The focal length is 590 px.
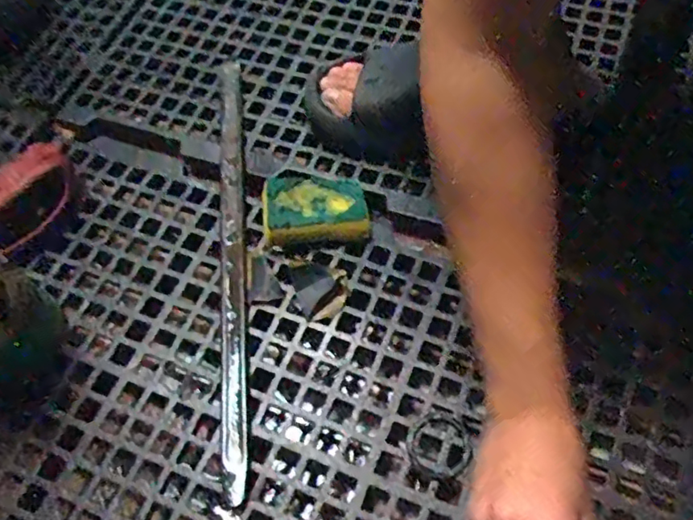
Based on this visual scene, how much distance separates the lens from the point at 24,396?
0.497 m

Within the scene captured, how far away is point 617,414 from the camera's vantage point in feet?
1.516

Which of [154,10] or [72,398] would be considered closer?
[72,398]

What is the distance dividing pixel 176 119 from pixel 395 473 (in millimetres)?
441

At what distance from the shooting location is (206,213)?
1.930 ft

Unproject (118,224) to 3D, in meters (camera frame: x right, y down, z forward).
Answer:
(-0.226, -0.036, 0.595)

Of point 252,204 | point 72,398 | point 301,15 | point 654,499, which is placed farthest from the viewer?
point 301,15

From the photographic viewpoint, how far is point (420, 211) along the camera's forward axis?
0.578 metres

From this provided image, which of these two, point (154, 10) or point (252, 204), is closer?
point (252, 204)

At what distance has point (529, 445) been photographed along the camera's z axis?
1.220 ft

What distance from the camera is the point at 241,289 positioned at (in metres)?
0.545

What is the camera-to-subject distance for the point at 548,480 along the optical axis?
1.147 ft

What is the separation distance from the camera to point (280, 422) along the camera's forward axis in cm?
48.6

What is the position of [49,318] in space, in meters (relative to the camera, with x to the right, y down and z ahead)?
(-0.265, 0.052, 0.535)

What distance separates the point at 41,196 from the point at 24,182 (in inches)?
0.74

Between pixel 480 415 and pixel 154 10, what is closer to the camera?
pixel 480 415

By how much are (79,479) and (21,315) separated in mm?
156

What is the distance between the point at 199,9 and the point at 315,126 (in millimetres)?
256

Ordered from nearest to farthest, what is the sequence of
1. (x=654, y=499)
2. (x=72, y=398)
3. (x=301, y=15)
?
1. (x=654, y=499)
2. (x=72, y=398)
3. (x=301, y=15)

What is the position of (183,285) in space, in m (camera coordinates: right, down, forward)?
(-0.152, 0.024, 0.554)

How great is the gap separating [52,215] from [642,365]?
54.8 cm

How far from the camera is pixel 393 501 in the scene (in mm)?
448

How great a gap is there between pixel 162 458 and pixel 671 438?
1.307 feet
